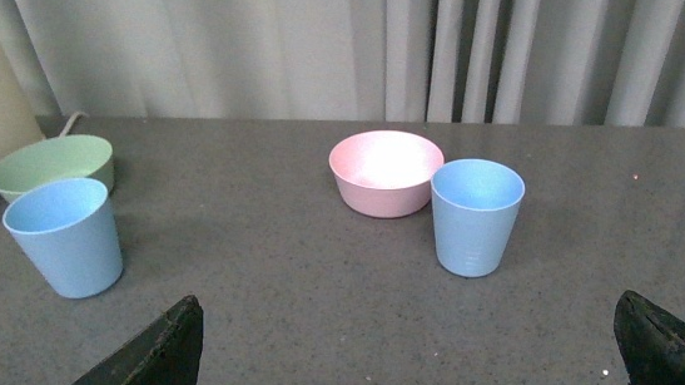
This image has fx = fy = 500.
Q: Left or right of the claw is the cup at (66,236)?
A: left
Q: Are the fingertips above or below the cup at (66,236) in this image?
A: below
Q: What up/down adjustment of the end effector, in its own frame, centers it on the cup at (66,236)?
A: down 150 mm
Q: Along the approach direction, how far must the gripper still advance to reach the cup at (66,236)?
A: 240 mm
